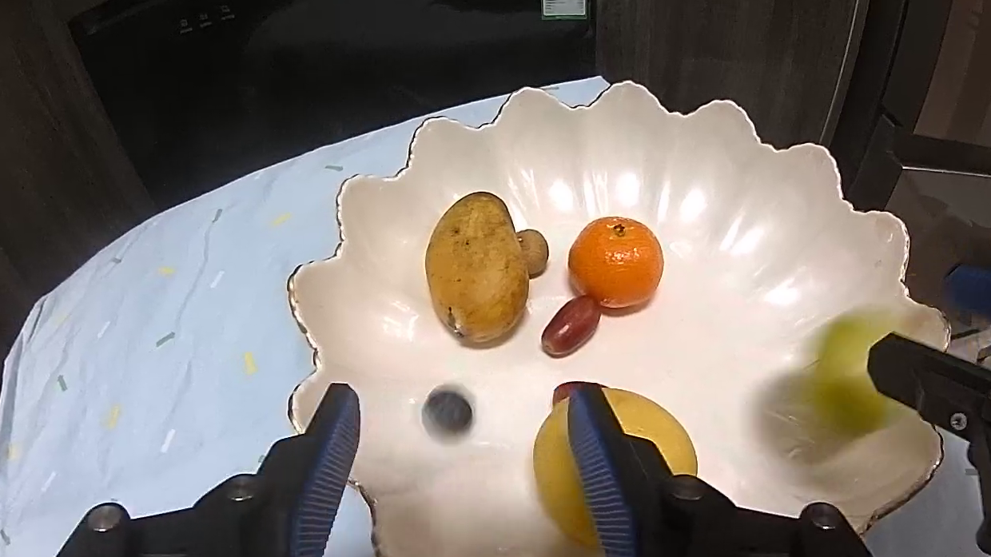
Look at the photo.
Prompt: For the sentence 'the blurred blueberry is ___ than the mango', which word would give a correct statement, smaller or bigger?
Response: smaller

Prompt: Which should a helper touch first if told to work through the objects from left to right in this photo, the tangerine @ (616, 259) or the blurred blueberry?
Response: the blurred blueberry

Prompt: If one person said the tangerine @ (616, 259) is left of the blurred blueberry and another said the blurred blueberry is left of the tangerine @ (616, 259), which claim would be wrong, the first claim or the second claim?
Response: the first claim

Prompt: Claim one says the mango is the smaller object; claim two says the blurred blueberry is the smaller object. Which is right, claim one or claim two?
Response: claim two

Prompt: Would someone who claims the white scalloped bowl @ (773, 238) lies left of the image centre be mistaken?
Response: yes

